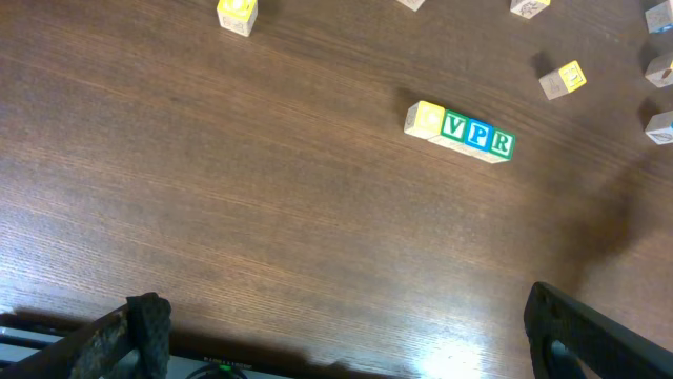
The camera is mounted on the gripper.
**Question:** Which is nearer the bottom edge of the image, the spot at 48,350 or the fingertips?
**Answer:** the spot at 48,350

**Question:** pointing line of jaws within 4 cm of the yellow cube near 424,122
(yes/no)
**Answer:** no

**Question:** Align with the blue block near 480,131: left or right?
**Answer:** right

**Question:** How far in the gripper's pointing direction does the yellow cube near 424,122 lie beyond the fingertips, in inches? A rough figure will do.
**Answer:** 11

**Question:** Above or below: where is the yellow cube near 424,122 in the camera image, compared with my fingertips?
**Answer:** above

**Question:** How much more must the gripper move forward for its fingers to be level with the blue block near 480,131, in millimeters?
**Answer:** 293

